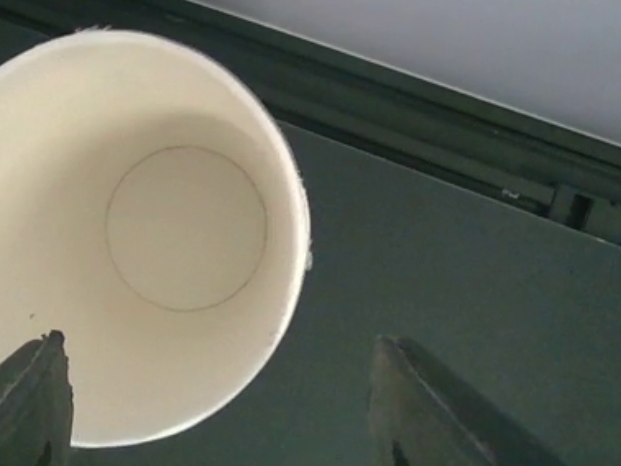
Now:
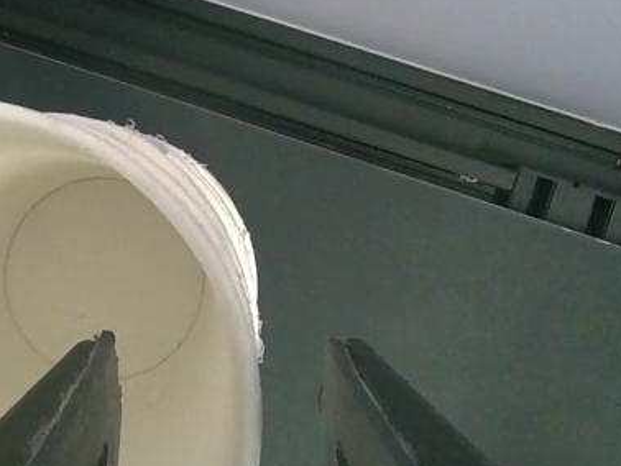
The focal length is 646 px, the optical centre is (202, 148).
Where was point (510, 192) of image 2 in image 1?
[548, 206]
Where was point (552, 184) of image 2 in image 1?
[590, 201]
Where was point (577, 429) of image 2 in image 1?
[611, 430]
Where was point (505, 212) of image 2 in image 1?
[544, 222]
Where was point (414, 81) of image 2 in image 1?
[461, 105]
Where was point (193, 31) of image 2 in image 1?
[263, 55]
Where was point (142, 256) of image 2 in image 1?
[216, 212]
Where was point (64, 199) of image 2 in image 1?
[157, 163]
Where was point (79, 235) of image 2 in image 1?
[167, 192]
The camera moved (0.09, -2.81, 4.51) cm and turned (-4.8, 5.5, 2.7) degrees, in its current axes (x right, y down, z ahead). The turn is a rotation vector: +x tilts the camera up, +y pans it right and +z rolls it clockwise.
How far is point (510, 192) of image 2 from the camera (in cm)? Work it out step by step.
Match in image 1: (548, 206)
Lens distortion: small
Corrected for the turn = (548, 206) rotated by (4.8, -5.5, -2.7) degrees = (472, 136)
Disparity in y = 136 - 192 = -56 px
Pixels from centre = 136 - 148 = -12 px
Depth = (focal length · move down - pixels from centre · move ahead) / disparity = (646 · (-2.81) - (-12) · 4.51) / (-56) = (-1815.26 - (-54.12)) / (-56) = -1761.14 / (-56) = 31.4 cm
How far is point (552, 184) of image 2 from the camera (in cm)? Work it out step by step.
Match in image 1: (590, 201)
Lens distortion: small
Corrected for the turn = (590, 201) rotated by (4.8, -5.5, -2.7) degrees = (510, 129)
Disparity in y = 129 - 184 = -55 px
Pixels from centre = 129 - 148 = -19 px
Depth = (focal length · move down - pixels from centre · move ahead) / disparity = (646 · (-2.81) - (-19) · 4.51) / (-55) = (-1815.26 - (-85.69)) / (-55) = -1729.57 / (-55) = 31.4 cm
